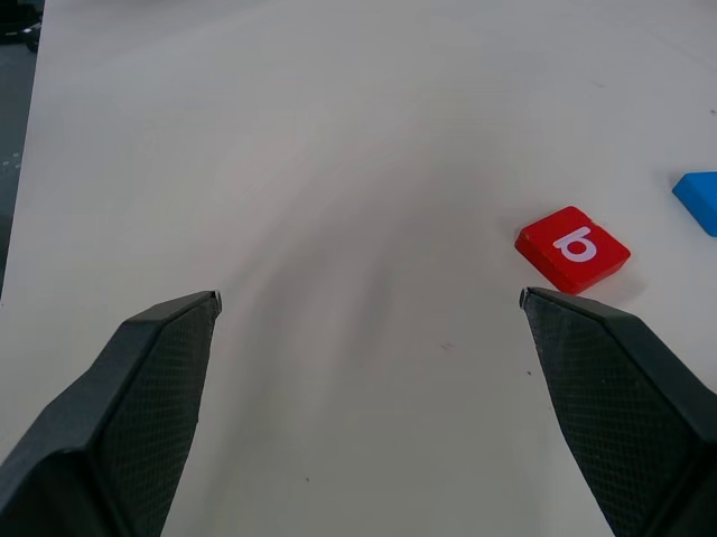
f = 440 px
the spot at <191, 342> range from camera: 84 mm
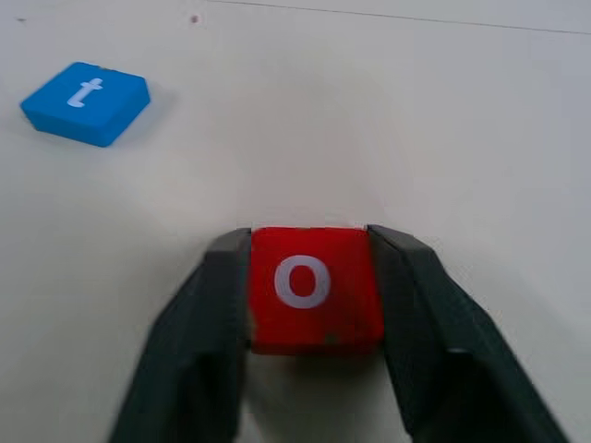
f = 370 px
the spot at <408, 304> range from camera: 70 mm
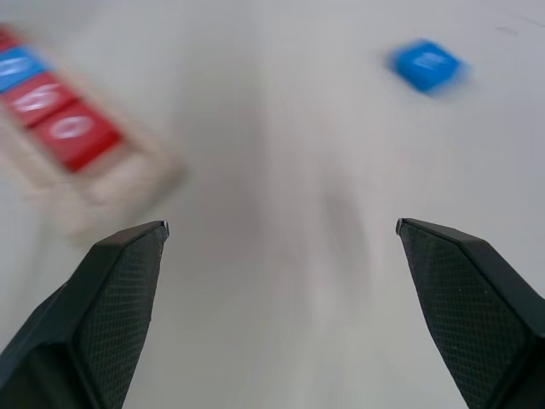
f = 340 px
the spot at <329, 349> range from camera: 128 mm
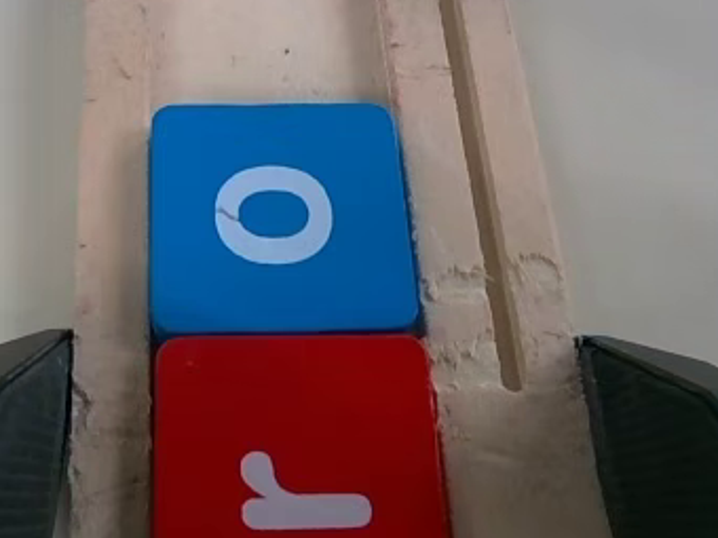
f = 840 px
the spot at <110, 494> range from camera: 90 mm
